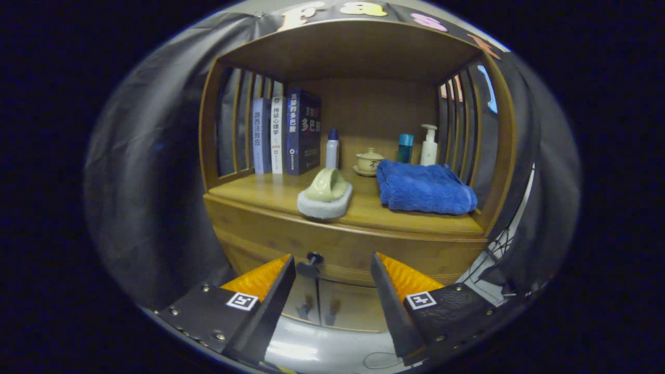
Question: Could you figure out which of the surface at (x=450, y=122) and the towel at (x=423, y=187) is farther away?
Answer: surface at (x=450, y=122)

Question: Could you figure out which of the slipper at (x=326, y=195) and the countertop at (x=270, y=195) is farther away?
Answer: countertop

Question: Could you figure out which of the surface at (x=332, y=298) and the shut drawer at (x=342, y=249) is farther away?
Answer: surface at (x=332, y=298)

Question: Could you figure out which of the surface at (x=328, y=112) and the surface at (x=305, y=226) is farther away?
Answer: surface at (x=328, y=112)

Question: Could you figure out which of the surface at (x=239, y=114) and the surface at (x=335, y=209) is farther away?
Answer: surface at (x=239, y=114)

